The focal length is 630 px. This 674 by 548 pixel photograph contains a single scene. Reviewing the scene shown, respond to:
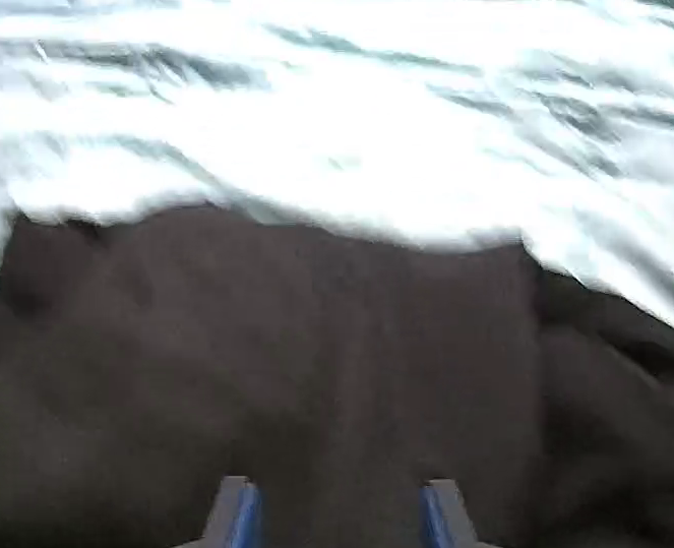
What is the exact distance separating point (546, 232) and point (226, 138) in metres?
0.242

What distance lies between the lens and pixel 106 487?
230mm

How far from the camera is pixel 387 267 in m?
0.305

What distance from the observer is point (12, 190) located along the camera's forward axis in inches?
18.58

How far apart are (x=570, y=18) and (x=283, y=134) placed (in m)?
0.262

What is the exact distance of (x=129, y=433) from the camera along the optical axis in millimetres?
246

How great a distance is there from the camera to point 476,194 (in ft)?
1.331

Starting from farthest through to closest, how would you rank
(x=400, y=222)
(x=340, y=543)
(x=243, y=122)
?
(x=243, y=122), (x=400, y=222), (x=340, y=543)

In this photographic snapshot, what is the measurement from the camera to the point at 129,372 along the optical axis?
0.267 metres

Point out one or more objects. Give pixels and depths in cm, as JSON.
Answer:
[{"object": "black garment", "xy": [264, 371], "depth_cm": 26.2}]

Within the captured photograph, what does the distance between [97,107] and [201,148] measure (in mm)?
130

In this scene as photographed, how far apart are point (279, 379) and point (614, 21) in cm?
41.9

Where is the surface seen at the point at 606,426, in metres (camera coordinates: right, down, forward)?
(0.126, 0.069, 0.266)

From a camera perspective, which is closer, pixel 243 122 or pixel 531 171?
pixel 531 171

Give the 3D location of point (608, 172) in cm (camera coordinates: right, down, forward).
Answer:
(18.5, -7.3, 39.8)

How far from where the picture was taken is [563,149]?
415mm

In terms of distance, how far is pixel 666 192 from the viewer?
0.380 meters
